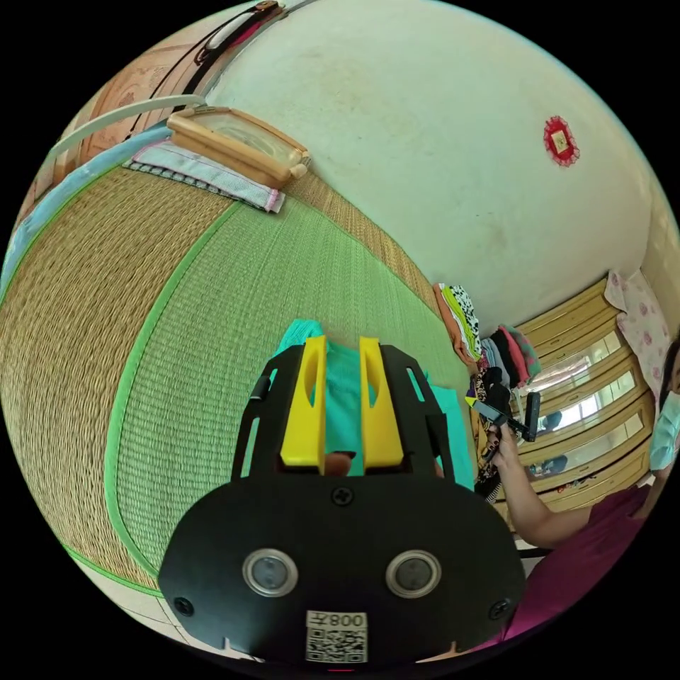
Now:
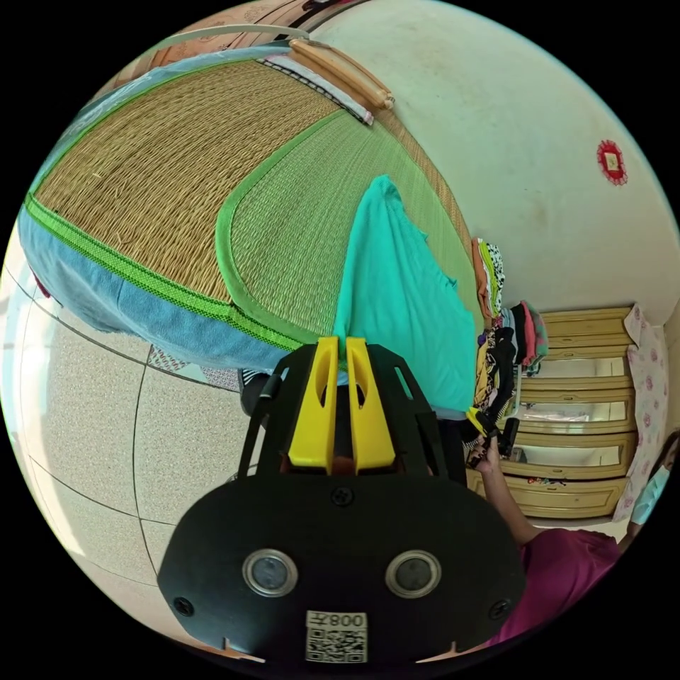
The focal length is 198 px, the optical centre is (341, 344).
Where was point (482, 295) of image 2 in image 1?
[459, 348]
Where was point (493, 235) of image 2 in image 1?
[454, 276]
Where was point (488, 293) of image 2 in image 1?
[465, 344]
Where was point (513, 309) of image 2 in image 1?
[493, 337]
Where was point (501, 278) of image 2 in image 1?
[474, 324]
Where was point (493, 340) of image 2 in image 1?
[482, 390]
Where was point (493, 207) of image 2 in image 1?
[447, 247]
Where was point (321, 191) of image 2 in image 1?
[200, 417]
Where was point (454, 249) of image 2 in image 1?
[417, 321]
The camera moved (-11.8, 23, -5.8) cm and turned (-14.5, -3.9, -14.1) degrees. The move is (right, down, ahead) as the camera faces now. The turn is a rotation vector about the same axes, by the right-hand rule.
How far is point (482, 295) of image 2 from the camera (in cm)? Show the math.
In image 1: (459, 348)
Lens distortion: too large to triangulate
Depth ≈ 96.0 cm
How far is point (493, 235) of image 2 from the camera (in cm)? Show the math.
In image 1: (454, 276)
Lens distortion: too large to triangulate
Depth ≈ 97.9 cm
